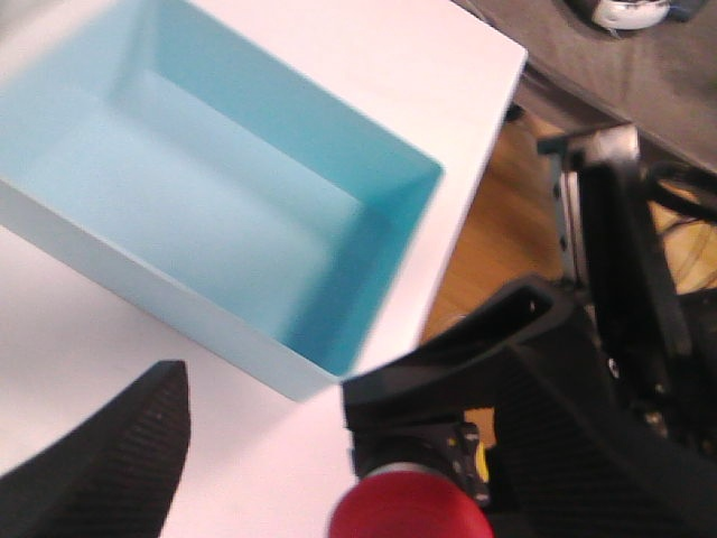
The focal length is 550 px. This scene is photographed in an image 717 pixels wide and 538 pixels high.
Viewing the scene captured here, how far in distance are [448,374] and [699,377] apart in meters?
0.07

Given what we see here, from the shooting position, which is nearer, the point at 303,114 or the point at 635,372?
the point at 635,372

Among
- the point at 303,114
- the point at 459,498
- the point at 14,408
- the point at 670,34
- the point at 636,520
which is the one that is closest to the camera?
the point at 636,520

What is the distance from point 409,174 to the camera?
1.762ft

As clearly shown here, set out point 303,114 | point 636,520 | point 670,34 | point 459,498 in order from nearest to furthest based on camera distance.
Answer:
point 636,520 < point 459,498 < point 303,114 < point 670,34

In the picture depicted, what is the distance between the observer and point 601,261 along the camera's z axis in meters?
0.16

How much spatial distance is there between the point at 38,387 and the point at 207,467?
0.455 feet

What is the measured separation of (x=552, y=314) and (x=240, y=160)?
44.6cm

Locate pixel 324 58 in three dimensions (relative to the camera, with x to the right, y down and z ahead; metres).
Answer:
(-0.043, -0.227, 0.674)

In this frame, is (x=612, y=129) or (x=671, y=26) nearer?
(x=612, y=129)

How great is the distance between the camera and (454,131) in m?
0.69

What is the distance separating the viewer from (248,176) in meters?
0.56

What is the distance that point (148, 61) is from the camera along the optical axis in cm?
55.5

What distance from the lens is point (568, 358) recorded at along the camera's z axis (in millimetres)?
158

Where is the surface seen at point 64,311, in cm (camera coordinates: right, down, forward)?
(-23.5, 5.3, 44.1)

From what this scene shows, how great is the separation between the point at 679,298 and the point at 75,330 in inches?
16.77

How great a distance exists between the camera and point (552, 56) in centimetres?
83.8

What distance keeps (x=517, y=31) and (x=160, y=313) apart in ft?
2.19

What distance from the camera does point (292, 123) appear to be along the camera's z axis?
21.95 inches

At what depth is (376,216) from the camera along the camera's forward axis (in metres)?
0.58

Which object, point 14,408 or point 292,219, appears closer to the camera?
point 14,408

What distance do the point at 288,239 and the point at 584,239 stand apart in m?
0.40

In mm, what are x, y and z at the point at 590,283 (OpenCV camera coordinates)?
(69, 12, 166)
